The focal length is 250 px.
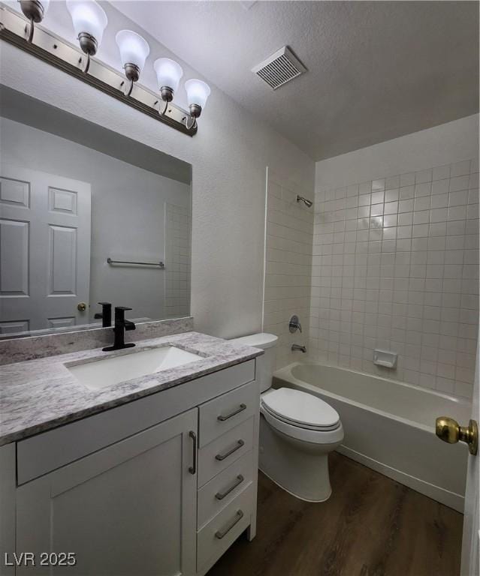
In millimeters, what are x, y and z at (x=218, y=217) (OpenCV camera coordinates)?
(-137, -442, 1599)

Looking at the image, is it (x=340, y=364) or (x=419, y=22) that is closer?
(x=419, y=22)

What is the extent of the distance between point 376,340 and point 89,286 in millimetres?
2151

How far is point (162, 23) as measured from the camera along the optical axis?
115cm

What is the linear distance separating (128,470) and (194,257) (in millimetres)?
1040

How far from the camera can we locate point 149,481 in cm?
76

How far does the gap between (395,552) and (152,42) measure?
2635 mm

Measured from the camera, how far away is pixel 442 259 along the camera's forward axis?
6.16 feet

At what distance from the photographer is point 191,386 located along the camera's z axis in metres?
0.85

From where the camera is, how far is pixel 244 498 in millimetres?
1104

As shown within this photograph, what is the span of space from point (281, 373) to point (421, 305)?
1.21 m

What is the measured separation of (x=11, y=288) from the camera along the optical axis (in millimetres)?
911

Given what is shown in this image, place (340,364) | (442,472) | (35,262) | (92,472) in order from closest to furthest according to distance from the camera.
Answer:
(92,472), (35,262), (442,472), (340,364)

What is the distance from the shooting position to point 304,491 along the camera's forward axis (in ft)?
4.70

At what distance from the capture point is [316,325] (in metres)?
2.53

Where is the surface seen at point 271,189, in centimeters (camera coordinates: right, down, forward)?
(25, -77, 199)

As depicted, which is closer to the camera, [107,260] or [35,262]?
[35,262]

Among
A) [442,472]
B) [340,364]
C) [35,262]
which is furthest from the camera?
[340,364]

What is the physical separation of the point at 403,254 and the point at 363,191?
648 millimetres

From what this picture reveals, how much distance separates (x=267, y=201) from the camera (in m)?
1.96

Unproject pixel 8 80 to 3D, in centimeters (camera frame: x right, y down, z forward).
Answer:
(-80, -72, 88)

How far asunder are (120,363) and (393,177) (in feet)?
7.75
